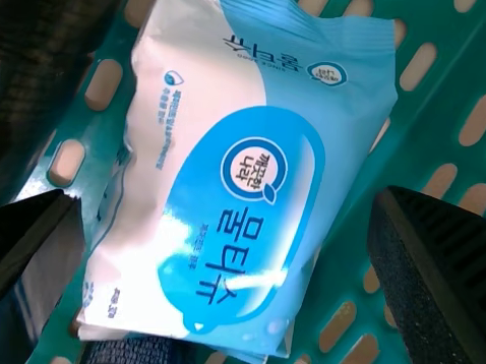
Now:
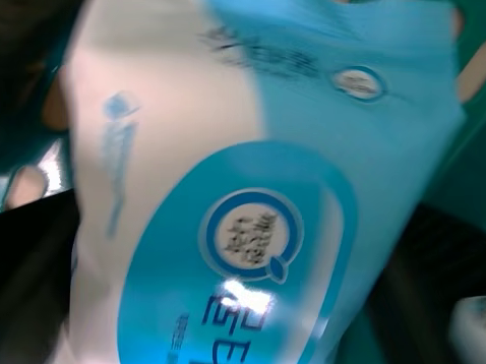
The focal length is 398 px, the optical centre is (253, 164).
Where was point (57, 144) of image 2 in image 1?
[96, 121]
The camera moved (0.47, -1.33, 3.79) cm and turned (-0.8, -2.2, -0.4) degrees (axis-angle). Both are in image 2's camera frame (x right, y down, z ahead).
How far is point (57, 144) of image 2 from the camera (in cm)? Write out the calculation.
Same point in image 1: (96, 121)
Lens distortion: small
With the camera's turn undone = (96, 121) rotated by (0.8, 2.2, 0.4) degrees = (113, 115)
Parallax in x = 113 - 57 = 56 px
Pixels from centre = 113 - 253 = -140 px
Depth = (focal length · move right - pixels from centre · move ahead) / parallax = (398 · 0.47 - (-140) · 3.79) / 56 = (187.06 - (-530.6)) / 56 = 717.66 / 56 = 12.8 cm
